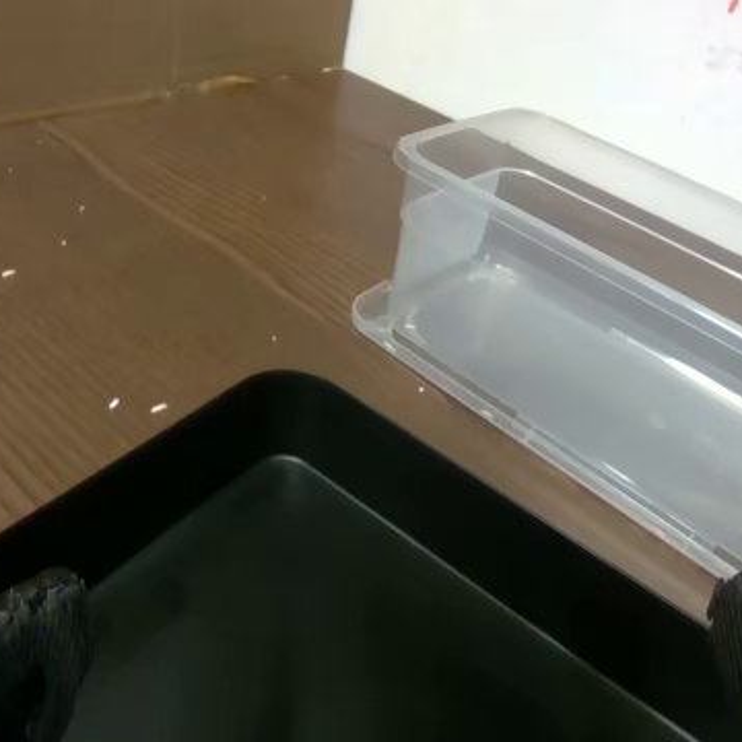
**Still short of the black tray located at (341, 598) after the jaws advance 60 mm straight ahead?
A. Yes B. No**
A. Yes

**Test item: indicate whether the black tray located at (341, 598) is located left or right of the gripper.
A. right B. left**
B. left

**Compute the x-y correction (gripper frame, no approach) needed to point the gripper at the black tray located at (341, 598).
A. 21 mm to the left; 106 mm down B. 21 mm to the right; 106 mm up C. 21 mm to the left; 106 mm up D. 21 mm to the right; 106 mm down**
A. 21 mm to the left; 106 mm down

